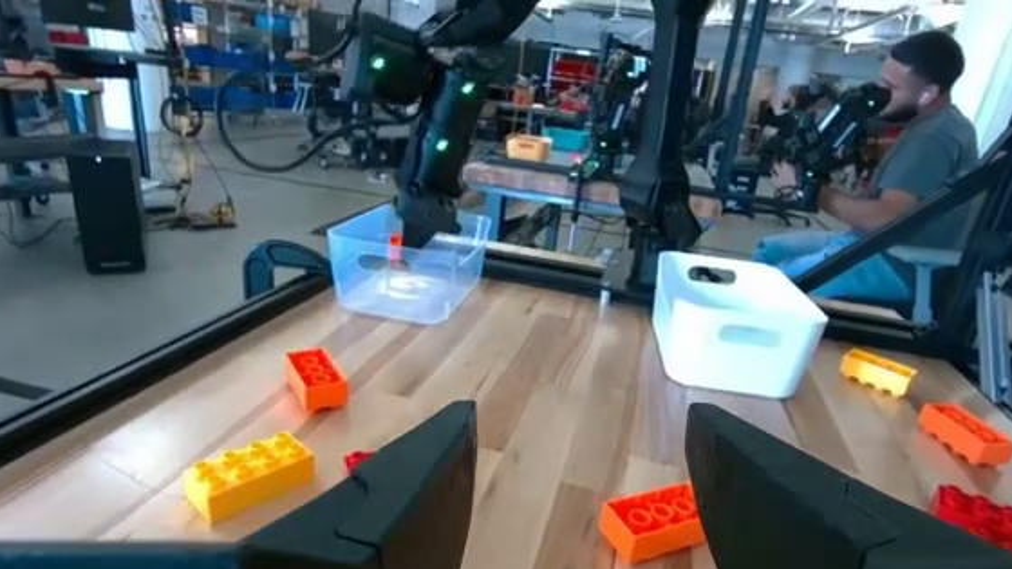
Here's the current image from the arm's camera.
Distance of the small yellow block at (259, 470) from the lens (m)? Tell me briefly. From the viewpoint of this photo, the small yellow block at (259, 470) is 0.342 m away.
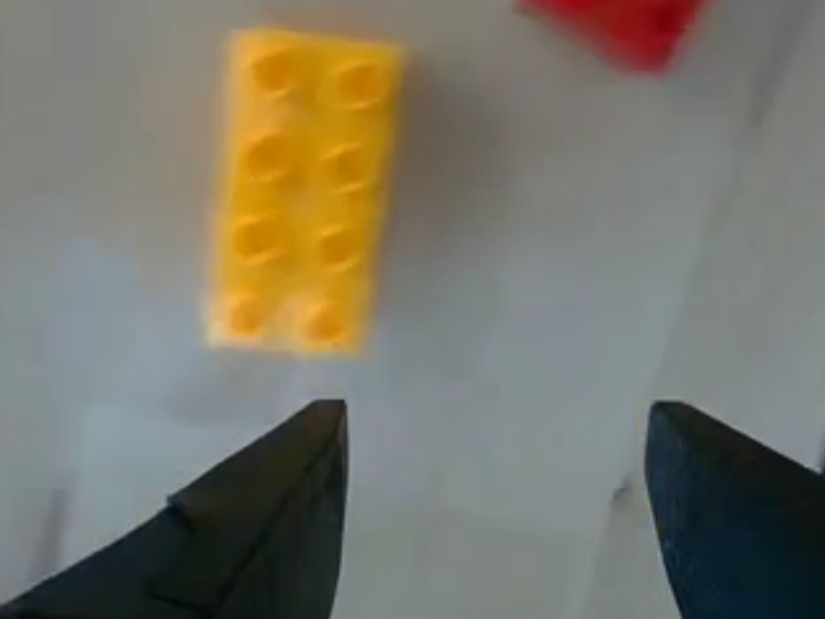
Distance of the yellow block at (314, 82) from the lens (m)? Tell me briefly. From the viewpoint of this photo, the yellow block at (314, 82) is 0.161 m away.
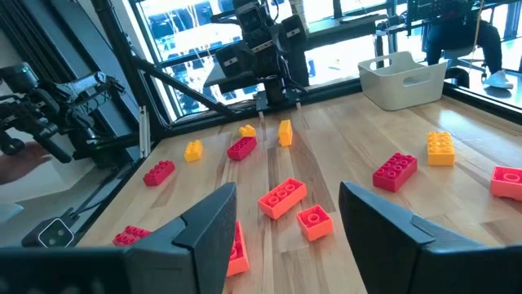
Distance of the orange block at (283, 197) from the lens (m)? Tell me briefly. From the viewpoint of this photo, the orange block at (283, 197) is 0.362 m away.
